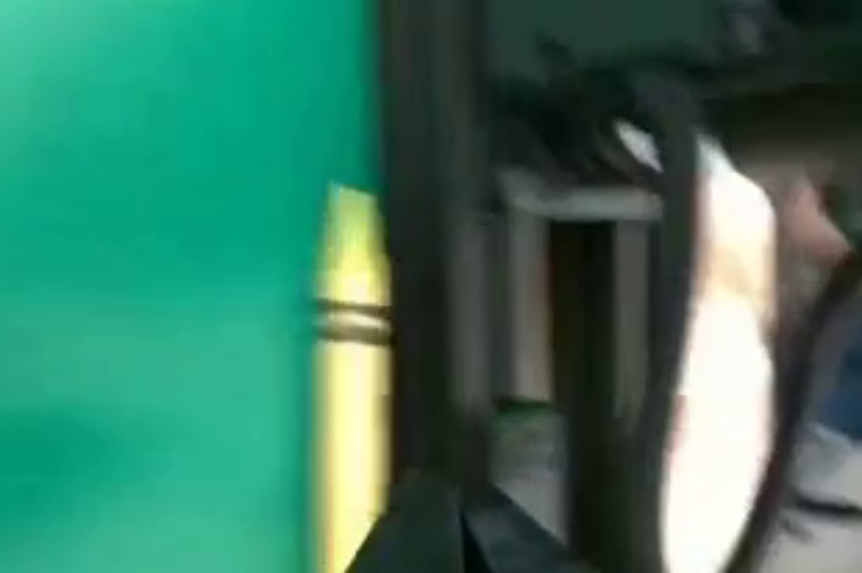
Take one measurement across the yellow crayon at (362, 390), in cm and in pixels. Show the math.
True span ≈ 1.4 cm
Endpoints: (316, 390), (391, 391)
Apparent span = √((391 − 316)² + (391 − 390)²) = 75 px
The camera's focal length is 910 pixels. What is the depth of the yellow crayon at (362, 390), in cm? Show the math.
Depth = focal length × true span / apparent span = 910 × 1.4 / 75 = 17.0 cm
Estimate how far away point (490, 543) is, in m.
0.085
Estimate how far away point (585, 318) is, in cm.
17.7
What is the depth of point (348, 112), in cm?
15.6
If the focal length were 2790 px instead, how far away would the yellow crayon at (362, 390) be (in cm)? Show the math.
Depth = focal length × true span / apparent span = 2790 × 1.4 / 75 = 52.1 cm
